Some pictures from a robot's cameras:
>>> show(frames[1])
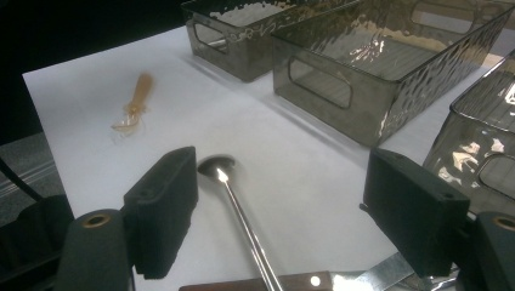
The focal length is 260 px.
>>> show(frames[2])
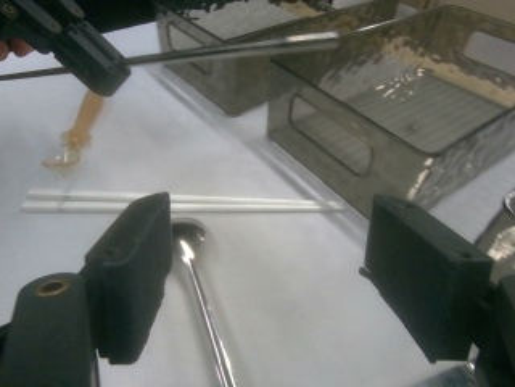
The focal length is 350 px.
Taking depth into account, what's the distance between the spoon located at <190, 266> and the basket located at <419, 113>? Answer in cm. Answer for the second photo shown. approx. 29.3 cm
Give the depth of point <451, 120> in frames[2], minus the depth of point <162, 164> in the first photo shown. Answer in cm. 28.7 cm
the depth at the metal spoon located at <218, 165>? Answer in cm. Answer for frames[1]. approx. 25.4 cm
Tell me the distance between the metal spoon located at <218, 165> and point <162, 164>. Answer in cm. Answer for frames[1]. approx. 17.0 cm
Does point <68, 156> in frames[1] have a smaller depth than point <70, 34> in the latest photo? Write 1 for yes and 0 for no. 0
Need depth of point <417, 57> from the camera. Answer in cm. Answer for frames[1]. approx. 38.9 cm
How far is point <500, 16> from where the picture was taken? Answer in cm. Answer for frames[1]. approx. 29.8 cm
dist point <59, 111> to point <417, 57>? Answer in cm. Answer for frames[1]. approx. 50.6 cm
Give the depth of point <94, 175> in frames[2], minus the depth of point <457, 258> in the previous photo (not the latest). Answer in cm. 22.2 cm
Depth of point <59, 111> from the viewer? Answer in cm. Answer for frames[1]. approx. 34.4 cm
